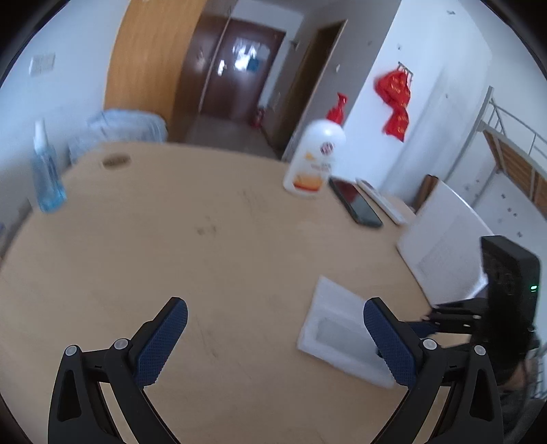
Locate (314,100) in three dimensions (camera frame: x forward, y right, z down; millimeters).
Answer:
(1826, 414, -1429)

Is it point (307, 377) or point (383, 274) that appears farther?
point (383, 274)

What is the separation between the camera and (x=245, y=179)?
36.5cm

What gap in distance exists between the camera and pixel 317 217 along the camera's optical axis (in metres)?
0.349

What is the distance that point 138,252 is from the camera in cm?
18.5

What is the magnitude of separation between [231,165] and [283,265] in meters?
0.246

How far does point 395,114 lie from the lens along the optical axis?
4.358 feet

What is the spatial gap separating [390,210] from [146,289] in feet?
1.722

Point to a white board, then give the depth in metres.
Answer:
(444, 246), 0.263 metres

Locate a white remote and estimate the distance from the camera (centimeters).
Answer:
(383, 202), 49.2 centimeters

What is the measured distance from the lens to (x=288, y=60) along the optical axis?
2.578 meters

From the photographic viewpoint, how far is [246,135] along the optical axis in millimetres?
3023

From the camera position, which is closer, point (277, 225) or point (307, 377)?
point (307, 377)

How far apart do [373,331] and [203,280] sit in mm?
158

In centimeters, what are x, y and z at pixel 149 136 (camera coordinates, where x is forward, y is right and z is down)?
(101.5, -77.2, -62.1)

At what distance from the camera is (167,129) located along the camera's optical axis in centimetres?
121.8

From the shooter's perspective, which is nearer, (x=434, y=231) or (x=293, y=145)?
(x=434, y=231)

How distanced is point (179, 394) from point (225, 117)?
4.131 m

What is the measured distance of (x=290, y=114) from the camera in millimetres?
2541
